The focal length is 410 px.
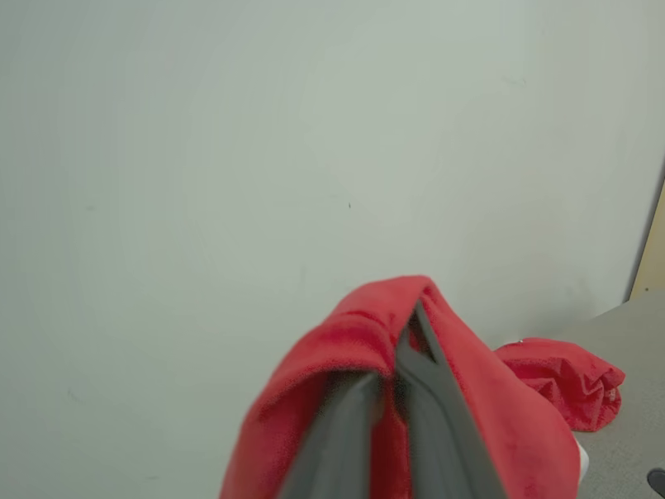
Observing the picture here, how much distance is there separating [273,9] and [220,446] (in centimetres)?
65.8

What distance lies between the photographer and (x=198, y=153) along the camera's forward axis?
1.774 ft

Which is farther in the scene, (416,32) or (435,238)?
(435,238)

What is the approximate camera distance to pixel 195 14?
0.50m

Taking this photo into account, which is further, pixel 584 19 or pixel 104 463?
pixel 584 19

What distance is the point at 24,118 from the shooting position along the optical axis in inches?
17.41

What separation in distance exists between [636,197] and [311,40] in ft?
4.46

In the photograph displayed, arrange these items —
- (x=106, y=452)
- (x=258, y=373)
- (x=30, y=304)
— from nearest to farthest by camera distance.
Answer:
(x=30, y=304) → (x=106, y=452) → (x=258, y=373)

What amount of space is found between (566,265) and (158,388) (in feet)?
3.73

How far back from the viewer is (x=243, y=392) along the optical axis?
0.66 m

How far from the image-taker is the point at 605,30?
0.97 m

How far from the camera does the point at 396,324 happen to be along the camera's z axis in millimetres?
89

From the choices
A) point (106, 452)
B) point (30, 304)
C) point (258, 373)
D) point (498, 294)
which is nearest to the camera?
point (30, 304)

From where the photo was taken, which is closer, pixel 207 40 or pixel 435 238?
pixel 207 40

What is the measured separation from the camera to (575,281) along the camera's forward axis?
1227 mm

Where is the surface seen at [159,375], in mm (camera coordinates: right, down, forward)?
(-243, 178, 581)

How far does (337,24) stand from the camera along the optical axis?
1.952 feet

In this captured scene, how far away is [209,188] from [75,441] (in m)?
0.38

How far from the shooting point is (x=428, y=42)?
0.69 m

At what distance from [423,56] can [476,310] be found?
59.0cm

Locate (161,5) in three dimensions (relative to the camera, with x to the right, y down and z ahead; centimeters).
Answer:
(-19.2, -27.5, 48.0)

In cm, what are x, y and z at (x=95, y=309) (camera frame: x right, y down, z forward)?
(-29.1, 7.5, 51.9)

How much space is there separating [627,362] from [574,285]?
661 millimetres
